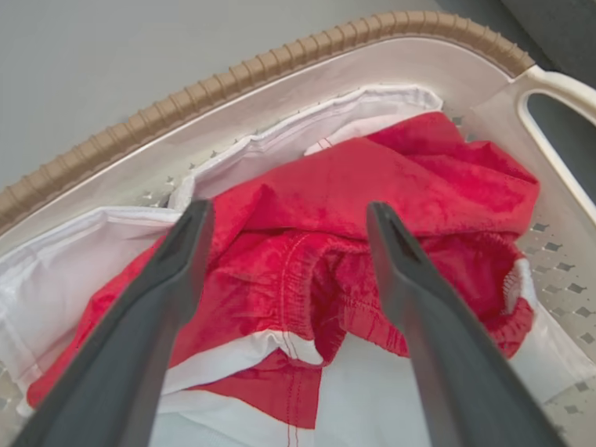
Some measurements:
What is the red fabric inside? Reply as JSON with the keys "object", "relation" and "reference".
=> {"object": "red fabric", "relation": "in", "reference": "basket"}
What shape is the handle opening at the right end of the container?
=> It is an elongated opening with rounded corners.
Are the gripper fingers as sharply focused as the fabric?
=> No, the gripper fingers look blurrier than the fabric.
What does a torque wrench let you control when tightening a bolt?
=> The amount of torque applied
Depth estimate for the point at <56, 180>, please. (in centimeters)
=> Approximately 13.7 cm
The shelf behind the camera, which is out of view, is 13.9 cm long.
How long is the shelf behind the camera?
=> The shelf behind the camera is 13.9 cm long.
